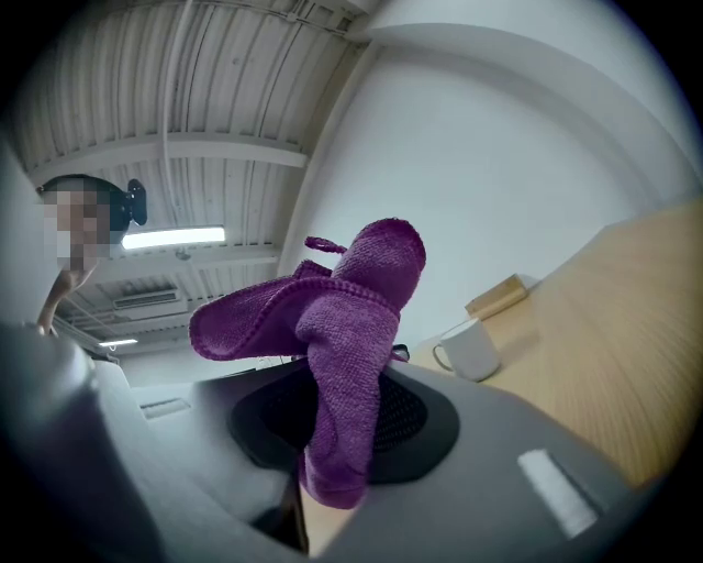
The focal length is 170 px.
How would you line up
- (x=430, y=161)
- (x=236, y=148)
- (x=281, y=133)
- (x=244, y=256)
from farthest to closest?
(x=244, y=256) → (x=281, y=133) → (x=236, y=148) → (x=430, y=161)

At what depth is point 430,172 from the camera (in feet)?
2.345

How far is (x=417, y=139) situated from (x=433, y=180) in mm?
271

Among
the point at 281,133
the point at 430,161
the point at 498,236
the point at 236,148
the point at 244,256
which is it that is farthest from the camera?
the point at 244,256

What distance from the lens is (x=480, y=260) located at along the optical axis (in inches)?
23.80

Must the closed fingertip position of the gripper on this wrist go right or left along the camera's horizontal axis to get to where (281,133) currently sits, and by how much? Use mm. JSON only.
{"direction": "left", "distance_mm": 680}

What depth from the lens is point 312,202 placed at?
169.3cm

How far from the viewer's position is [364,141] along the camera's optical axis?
100.7cm

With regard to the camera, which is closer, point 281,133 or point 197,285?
point 281,133

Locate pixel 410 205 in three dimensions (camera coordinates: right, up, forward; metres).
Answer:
(0.332, 0.392, 0.846)

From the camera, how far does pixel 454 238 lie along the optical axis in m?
0.689

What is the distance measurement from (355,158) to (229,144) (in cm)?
108.6

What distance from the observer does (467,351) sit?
0.687 ft

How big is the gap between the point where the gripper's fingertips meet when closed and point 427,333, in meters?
0.904

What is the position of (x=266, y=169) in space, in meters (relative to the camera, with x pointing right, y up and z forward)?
(-0.943, 1.204, 1.582)

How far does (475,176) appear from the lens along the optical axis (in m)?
0.555

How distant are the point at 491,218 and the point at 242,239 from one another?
2812mm

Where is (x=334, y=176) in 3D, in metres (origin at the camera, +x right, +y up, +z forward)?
(-0.135, 0.880, 1.337)

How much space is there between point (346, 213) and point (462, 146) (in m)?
0.913

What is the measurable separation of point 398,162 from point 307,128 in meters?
1.240

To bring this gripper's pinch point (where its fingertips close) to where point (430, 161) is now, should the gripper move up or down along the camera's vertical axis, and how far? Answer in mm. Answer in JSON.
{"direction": "up", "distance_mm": 639}

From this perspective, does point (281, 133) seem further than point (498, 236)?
Yes

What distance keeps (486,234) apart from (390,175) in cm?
64.1

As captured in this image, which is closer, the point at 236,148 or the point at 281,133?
the point at 236,148

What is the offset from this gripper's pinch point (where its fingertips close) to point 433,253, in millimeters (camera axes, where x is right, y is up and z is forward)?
(428, 169, 679)

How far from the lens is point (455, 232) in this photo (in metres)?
0.680

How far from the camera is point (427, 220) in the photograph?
2.565 feet
